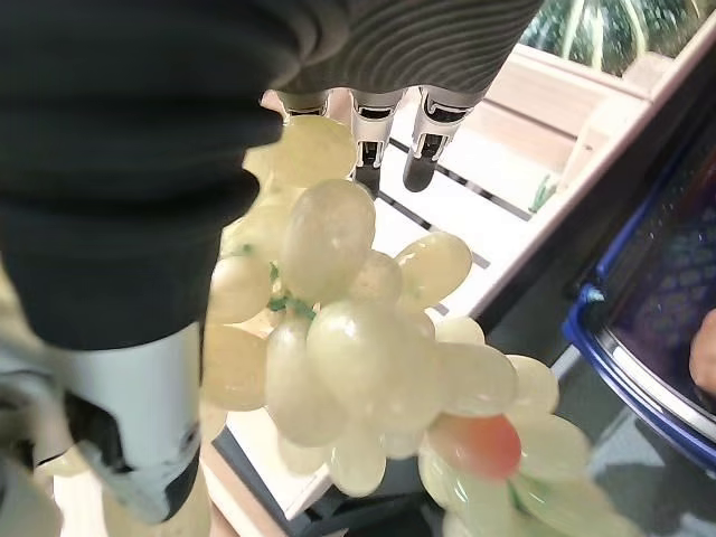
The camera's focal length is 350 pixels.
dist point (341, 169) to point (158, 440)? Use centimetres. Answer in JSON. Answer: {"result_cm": 9.1}
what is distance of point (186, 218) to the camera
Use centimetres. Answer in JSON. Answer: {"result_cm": 5.2}
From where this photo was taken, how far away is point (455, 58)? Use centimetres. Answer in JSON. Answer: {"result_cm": 8.0}
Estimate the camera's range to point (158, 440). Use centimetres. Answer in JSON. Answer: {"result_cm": 7.2}
